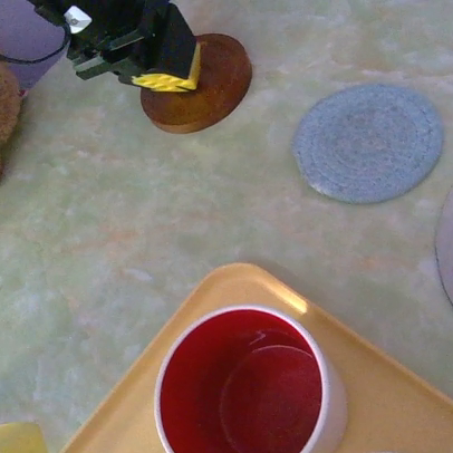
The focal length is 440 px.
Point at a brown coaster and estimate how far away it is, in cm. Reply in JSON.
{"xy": [218, 78], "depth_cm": 38.7}
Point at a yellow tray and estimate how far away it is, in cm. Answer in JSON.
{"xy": [401, 385], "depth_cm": 25.1}
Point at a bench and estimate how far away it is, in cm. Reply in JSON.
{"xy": [95, 280], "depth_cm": 35.8}
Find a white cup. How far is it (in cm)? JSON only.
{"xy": [248, 403], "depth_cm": 26.9}
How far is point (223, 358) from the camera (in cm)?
25.7
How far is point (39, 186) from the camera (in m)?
0.426
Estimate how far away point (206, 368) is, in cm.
24.7
